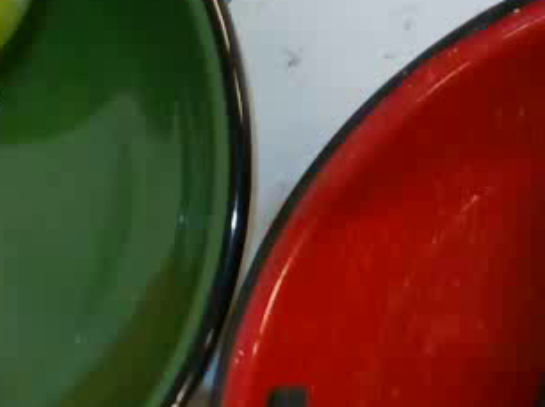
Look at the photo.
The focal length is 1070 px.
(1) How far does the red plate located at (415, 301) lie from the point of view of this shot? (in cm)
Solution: 27.1 cm
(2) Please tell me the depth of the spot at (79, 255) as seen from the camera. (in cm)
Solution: 29.2 cm
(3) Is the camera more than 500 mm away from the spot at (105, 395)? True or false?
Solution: false
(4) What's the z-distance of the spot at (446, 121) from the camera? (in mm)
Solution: 250 mm
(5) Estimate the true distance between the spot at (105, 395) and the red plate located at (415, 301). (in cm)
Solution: 8.3 cm
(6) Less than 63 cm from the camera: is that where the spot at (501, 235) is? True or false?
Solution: true
